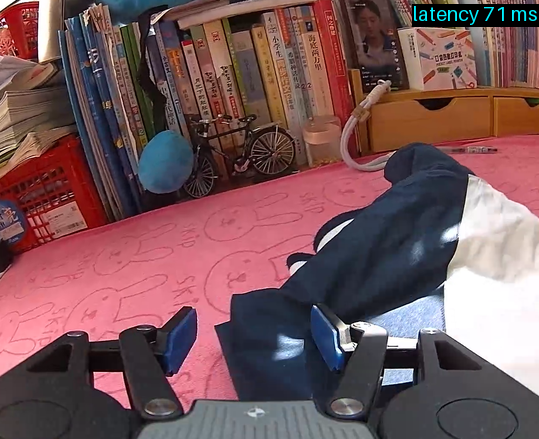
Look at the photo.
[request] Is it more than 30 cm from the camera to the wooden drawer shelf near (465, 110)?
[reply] Yep.
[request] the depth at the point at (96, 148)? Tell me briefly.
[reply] 35.1 cm or so.
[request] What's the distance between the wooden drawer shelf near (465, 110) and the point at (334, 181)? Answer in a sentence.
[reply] It comes to 25.3 cm.
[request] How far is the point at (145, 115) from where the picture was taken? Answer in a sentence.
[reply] The depth is 36.1 cm.
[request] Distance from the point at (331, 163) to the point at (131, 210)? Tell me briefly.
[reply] About 27.4 cm apart.
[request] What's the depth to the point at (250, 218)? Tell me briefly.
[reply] Maybe 33.0 cm.
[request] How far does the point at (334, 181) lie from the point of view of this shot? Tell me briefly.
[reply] 37.5 cm.
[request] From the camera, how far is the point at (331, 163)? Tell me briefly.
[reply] Close to 41.5 cm.
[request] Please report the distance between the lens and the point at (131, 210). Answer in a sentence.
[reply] I'd estimate 39.6 cm.
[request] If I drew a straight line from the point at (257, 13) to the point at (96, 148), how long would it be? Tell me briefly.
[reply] Around 27.4 cm.
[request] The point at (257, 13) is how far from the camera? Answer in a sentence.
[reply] The point at (257, 13) sits about 35.9 cm away.
